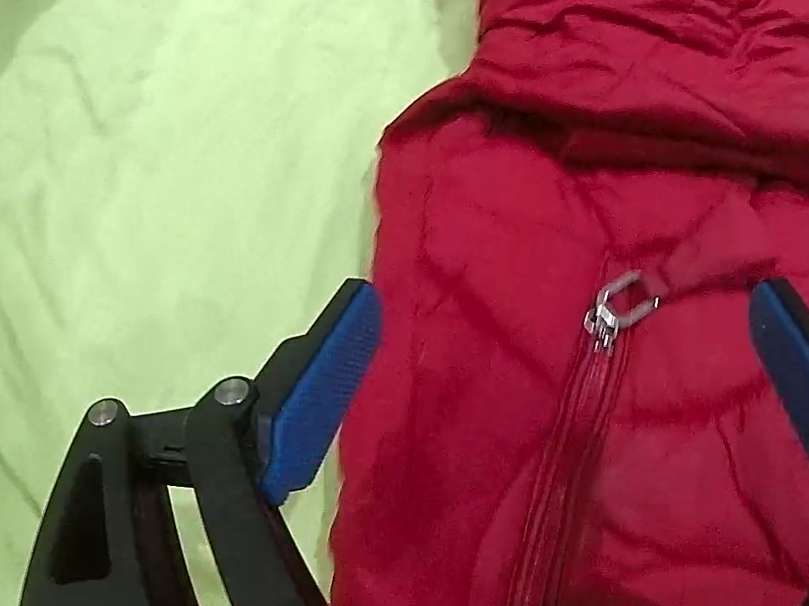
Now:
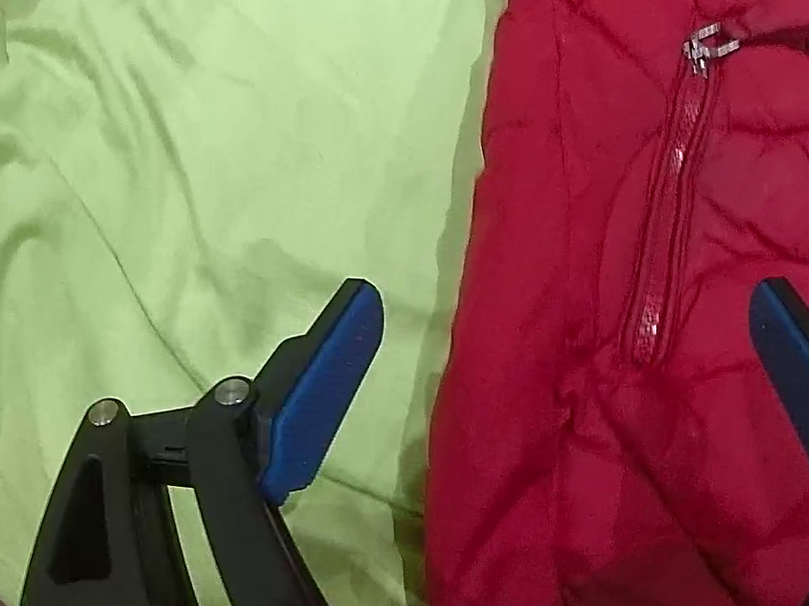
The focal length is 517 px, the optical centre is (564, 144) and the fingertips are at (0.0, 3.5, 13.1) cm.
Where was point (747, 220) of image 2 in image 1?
[646, 536]
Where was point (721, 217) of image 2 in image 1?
[613, 534]
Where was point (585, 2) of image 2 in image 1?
[464, 272]
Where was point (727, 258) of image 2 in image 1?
[619, 577]
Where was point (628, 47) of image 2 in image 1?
[514, 332]
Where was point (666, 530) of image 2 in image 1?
out of view
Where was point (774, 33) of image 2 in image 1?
[703, 282]
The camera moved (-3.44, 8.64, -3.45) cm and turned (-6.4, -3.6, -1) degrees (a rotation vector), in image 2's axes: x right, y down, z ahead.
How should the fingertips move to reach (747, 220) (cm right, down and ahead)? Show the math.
In image 1: (646, 536)
Lens distortion: too large to triangulate
Depth ≈ 18.0 cm
Right of the camera ≈ 6.7 cm
Down from the camera ≈ 2.8 cm
From the fingertips = (right, down, depth) - fingertips = (6.7, 2.8, 18.0) - (0.0, 3.5, 13.1) = (6.7, -0.7, 4.9) cm
Between the fingers? no
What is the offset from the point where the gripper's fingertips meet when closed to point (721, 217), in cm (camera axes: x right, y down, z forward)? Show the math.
In image 1: (613, 534)
Lens distortion: too large to triangulate
Depth ≈ 18.0 cm
Right of the camera ≈ 5.7 cm
Down from the camera ≈ 2.6 cm
From the fingertips = (right, down, depth) - fingertips = (5.7, 2.6, 18.0) - (0.0, 3.5, 13.1) = (5.7, -0.9, 4.9) cm
Between the fingers? no
